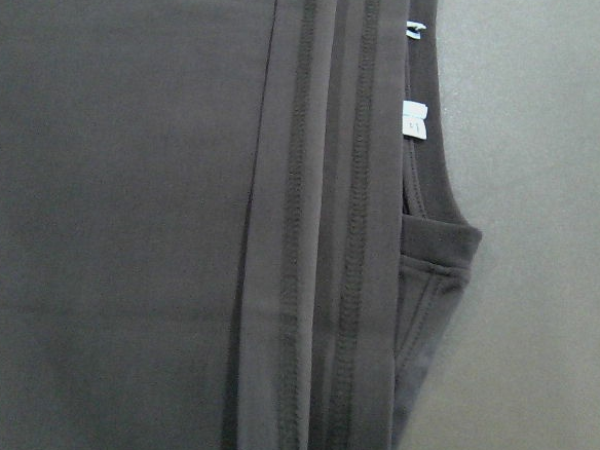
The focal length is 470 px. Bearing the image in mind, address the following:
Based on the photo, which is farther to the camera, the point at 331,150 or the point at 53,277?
the point at 331,150

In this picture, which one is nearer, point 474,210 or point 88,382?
point 88,382

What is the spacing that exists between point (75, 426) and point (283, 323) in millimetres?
77

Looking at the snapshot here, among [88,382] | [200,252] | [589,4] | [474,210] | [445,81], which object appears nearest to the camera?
[88,382]

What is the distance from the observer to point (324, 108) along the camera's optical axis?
0.701ft

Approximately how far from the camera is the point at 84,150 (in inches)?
7.67

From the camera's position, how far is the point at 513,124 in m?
0.224

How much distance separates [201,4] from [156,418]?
0.610ft

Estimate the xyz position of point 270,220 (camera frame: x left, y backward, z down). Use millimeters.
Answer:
(12, -191, -2)

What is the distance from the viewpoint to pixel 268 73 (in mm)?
217

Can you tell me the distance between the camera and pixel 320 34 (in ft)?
0.752

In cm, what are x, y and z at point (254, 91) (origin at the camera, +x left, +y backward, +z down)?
(2.1, -21.5, -6.0)

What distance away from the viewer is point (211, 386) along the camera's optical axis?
0.547 ft

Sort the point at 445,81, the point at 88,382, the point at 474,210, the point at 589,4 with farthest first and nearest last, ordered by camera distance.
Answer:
1. the point at 589,4
2. the point at 445,81
3. the point at 474,210
4. the point at 88,382

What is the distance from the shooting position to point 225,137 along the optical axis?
0.204 metres

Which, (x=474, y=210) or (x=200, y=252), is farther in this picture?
(x=474, y=210)

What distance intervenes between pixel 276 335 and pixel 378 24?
0.160 metres

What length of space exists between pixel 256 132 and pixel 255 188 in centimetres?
2.8

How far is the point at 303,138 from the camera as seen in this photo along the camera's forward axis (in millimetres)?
207

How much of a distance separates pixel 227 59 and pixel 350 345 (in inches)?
5.48

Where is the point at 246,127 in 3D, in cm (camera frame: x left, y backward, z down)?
(2.4, -20.7, -4.3)

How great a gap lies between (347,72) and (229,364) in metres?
0.140

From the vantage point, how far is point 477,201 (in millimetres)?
207
